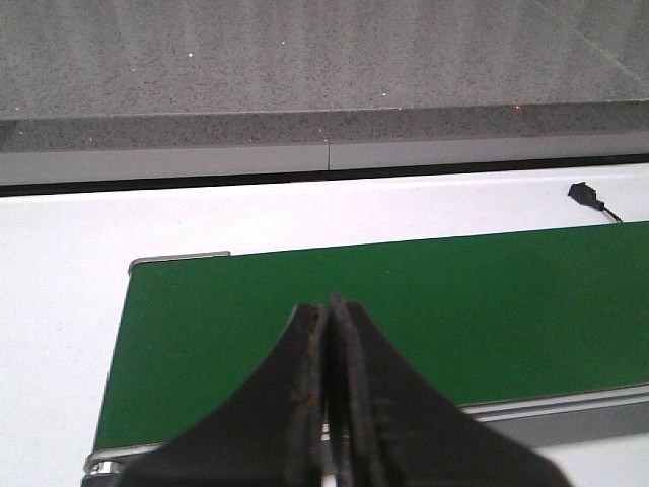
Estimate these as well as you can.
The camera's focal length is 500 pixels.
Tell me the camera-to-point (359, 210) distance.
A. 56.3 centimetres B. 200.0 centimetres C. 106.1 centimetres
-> A
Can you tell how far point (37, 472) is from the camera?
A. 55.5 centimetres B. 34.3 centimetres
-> B
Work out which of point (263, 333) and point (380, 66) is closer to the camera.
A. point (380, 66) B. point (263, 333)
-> B
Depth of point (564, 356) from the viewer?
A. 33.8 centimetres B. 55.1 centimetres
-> A
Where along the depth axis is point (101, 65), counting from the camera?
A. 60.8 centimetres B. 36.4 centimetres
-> A
